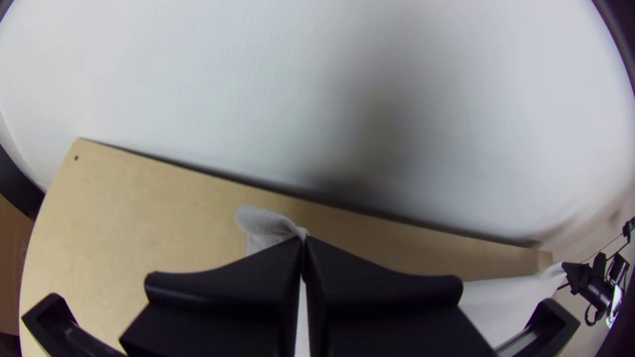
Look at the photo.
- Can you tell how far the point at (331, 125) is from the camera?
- 15.9 cm
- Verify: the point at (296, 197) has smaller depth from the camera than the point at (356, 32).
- No
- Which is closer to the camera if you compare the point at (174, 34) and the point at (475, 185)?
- The point at (174, 34)
